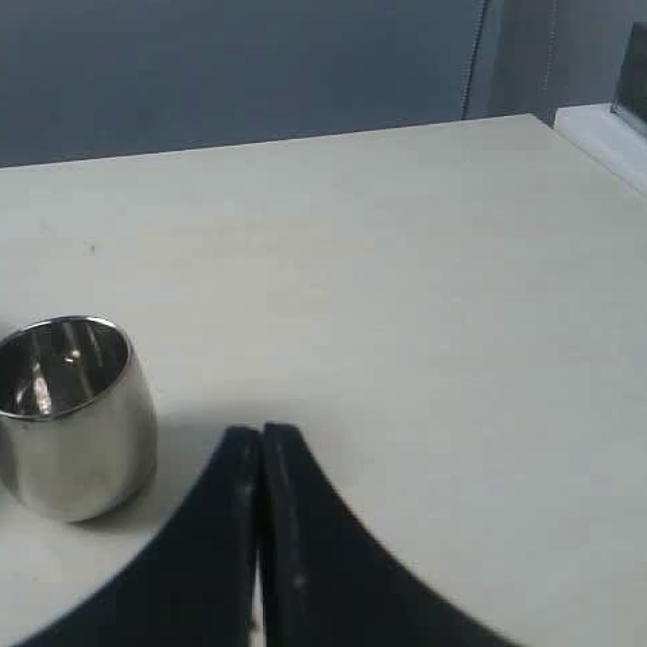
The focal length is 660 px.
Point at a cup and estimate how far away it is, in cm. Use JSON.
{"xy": [100, 417], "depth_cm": 27.5}
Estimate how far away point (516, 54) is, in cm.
93.1
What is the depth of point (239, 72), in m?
0.859
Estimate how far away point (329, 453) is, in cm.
33.4
